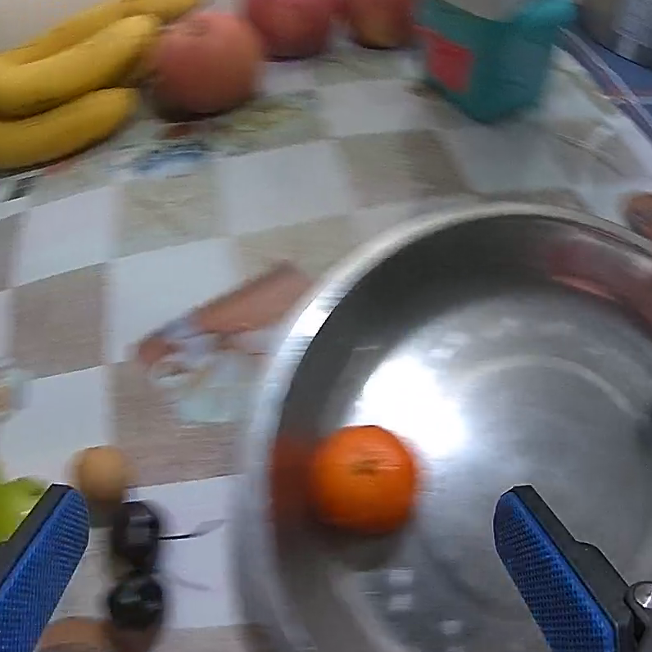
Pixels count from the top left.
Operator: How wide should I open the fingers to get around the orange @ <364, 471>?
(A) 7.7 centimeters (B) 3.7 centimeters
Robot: (B)
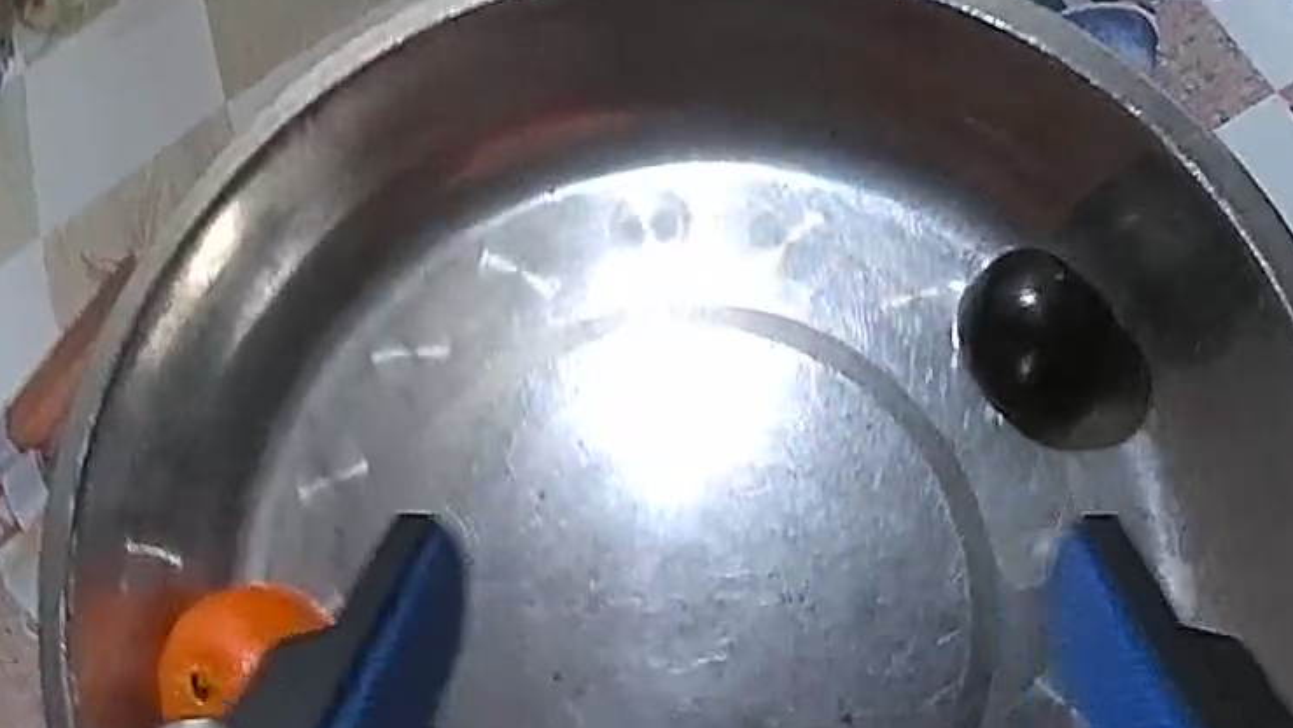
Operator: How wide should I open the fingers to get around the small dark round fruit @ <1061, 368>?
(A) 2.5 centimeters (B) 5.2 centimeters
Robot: (A)
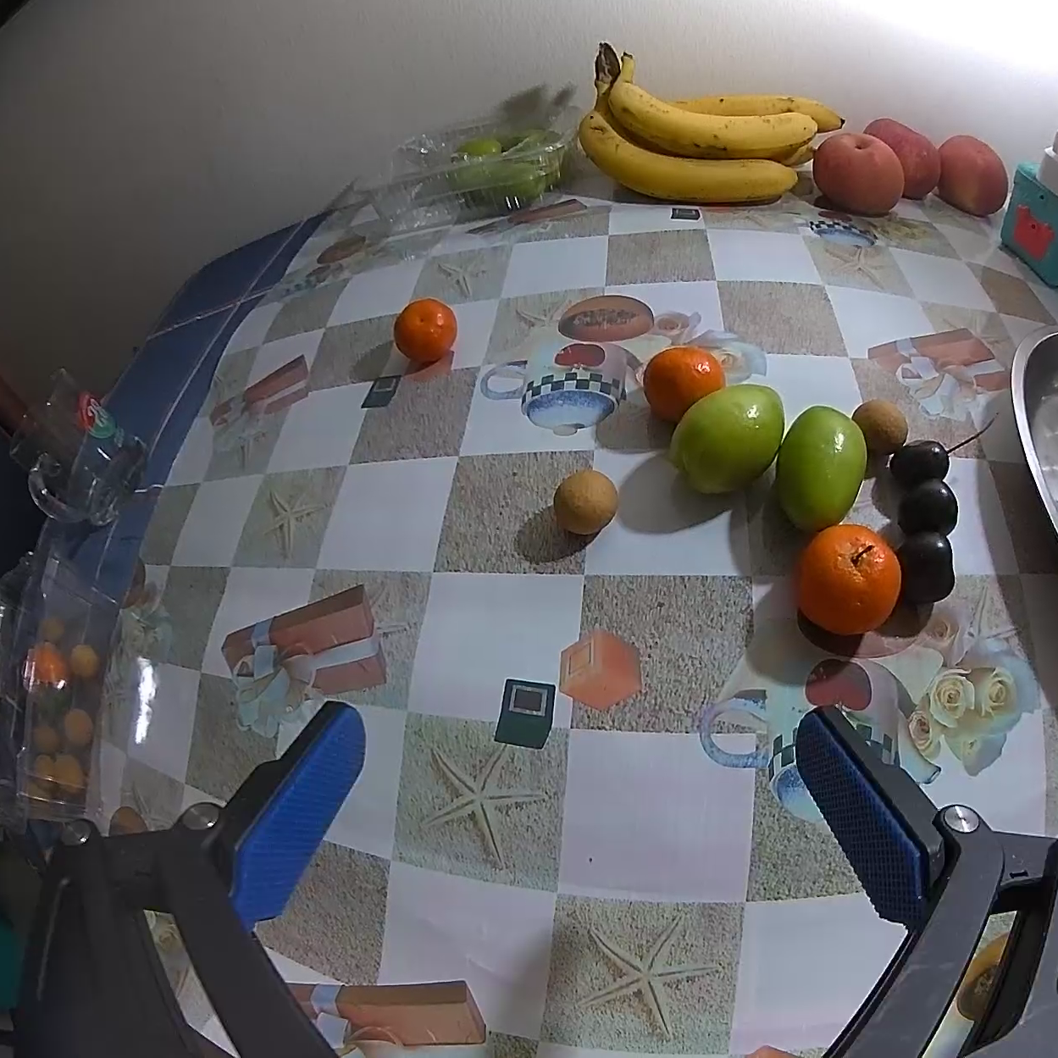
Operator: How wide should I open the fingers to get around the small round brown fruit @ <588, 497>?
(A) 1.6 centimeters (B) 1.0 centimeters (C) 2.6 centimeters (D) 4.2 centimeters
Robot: (C)
